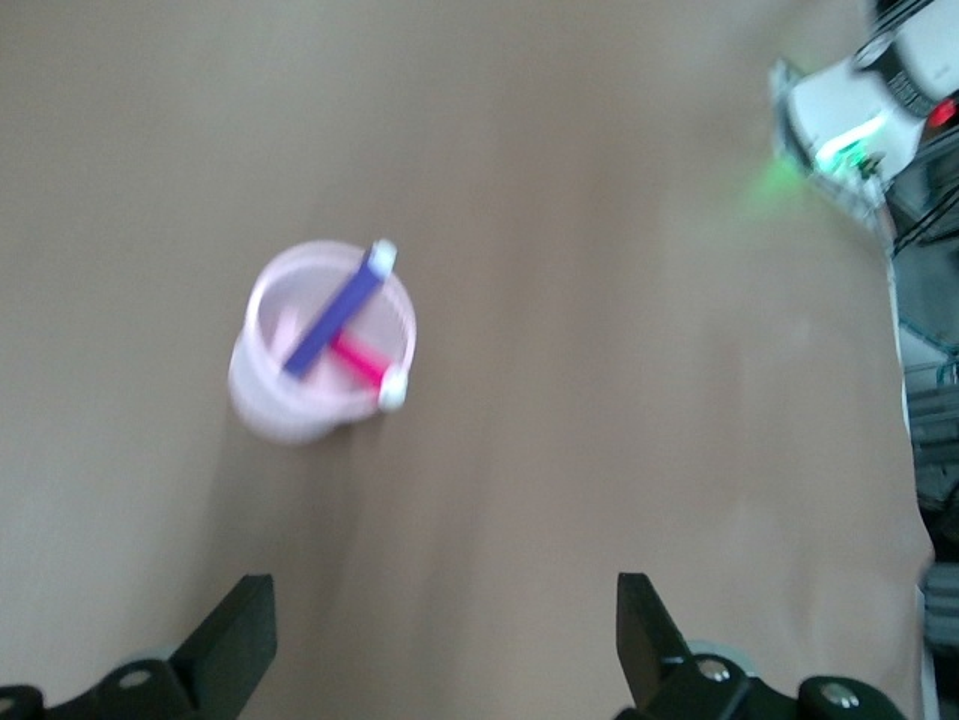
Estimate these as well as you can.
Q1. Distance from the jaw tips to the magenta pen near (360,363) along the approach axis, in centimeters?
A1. 17.5 cm

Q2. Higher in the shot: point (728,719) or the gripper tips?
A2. The gripper tips

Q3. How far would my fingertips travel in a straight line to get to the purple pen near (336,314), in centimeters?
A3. 18.5 cm

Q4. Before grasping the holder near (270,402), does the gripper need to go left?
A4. Yes

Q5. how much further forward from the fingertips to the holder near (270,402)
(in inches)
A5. 6.1 in

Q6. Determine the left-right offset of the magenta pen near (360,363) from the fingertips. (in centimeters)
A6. Left 6.1 cm

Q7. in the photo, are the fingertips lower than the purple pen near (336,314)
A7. Yes

